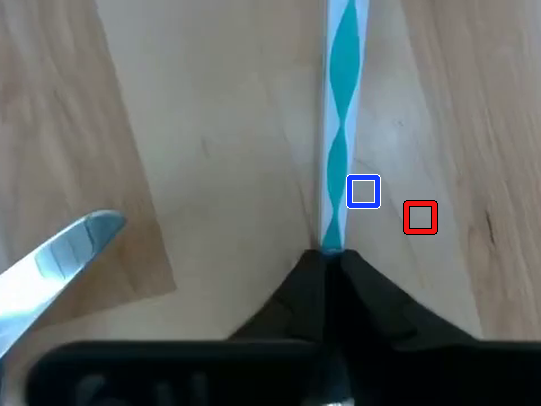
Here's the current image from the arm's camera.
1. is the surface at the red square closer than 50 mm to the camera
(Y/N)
N
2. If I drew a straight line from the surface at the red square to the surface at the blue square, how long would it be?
It's about 19 mm.
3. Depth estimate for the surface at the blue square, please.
104 mm.
